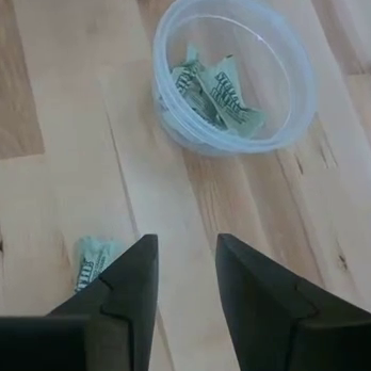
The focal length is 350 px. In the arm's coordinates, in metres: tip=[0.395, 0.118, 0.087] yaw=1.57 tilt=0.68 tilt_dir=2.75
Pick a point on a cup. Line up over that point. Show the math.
Cup: at (234, 72)
Where the gripper would land: (121, 263)
Offset right in the picture ≈ 0.067 m
Offset up in the picture ≈ 0.123 m
Picture right, in the arm's axes = (cos(yaw), sin(yaw)) = (cos(1.57), sin(1.57)) = (0.001, 1.000)
Picture up, in the arm's axes = (-sin(yaw), cos(yaw)) = (-1.000, 0.001)
Move = offset right · picture right + offset up · picture up = 0.067 · (0.001, 1.000) + 0.123 · (-1.000, 0.001) = (-0.123, 0.067) m
New position = tip + move = (0.395, 0.118) + (-0.123, 0.067) = (0.272, 0.185) m
Distance to move = √((-0.123)² + 0.067²) = 0.140 m
Lined up before the move (within 0.02 m)? 0.140 ≥ 0.02, so no
